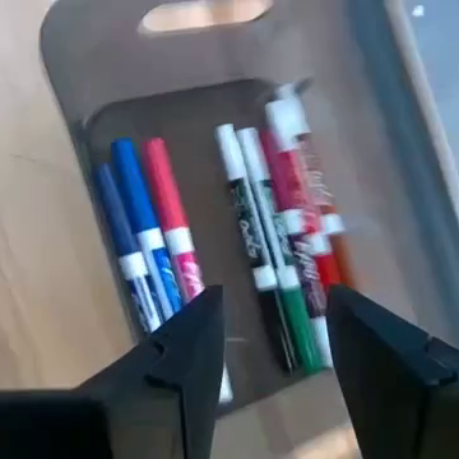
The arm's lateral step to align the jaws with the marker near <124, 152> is 6.7 cm to the left.
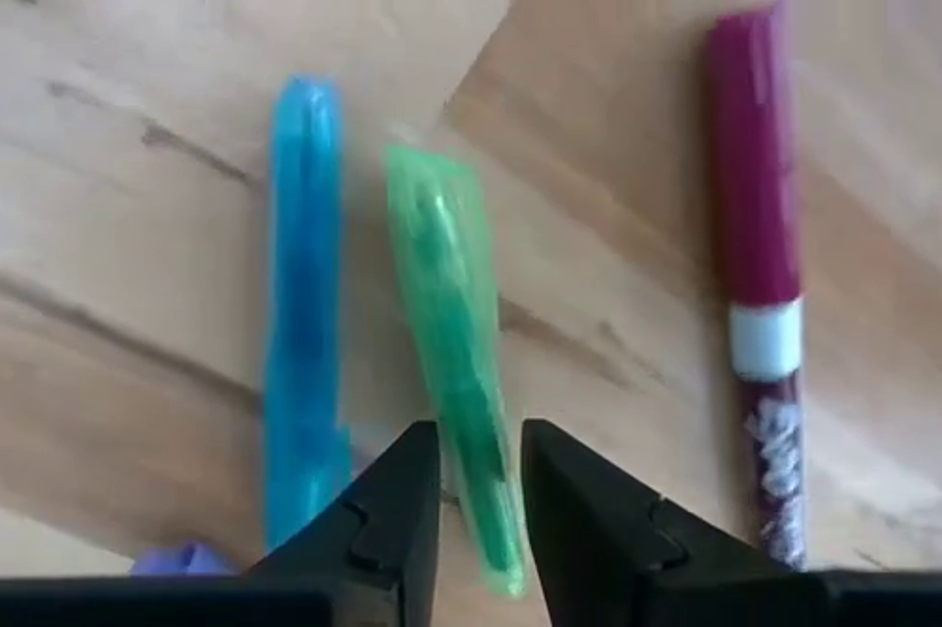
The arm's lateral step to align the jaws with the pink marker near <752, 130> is 4.1 cm to the right.
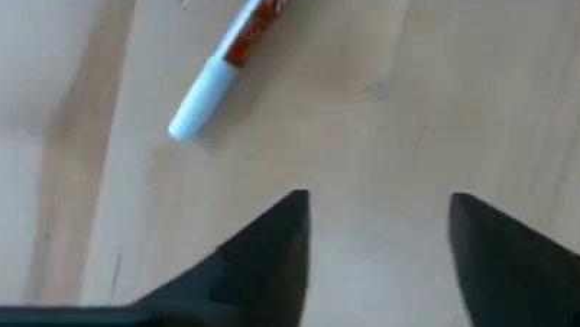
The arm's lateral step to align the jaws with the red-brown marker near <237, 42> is 4.5 cm to the left.
